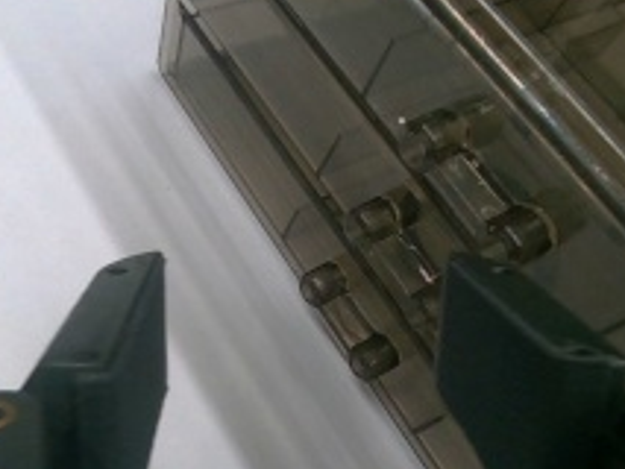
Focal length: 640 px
point 195,92 or point 22,271 farther away ... point 195,92
point 476,414 vs point 303,385 farther ... point 303,385
point 409,341 compared to point 397,115, nearer ... point 397,115
point 259,10 distance from lens ... 17.0 cm
direct distance point 476,414–point 195,92 ... 15.6 cm
distance from point 259,10 to point 22,271 ... 9.9 cm
